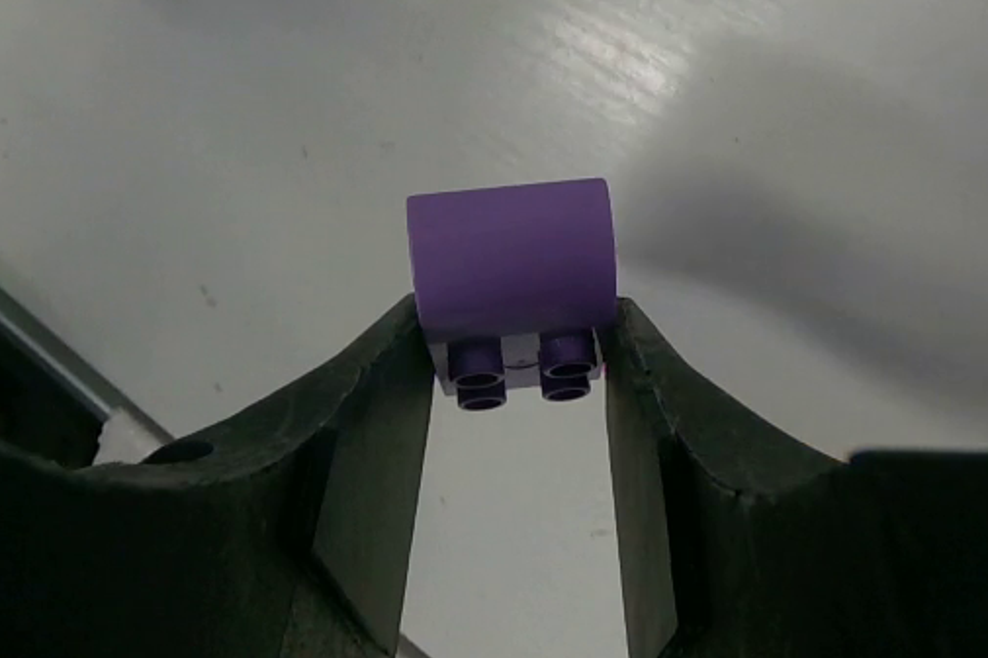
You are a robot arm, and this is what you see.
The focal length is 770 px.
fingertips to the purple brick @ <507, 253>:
0.027 m
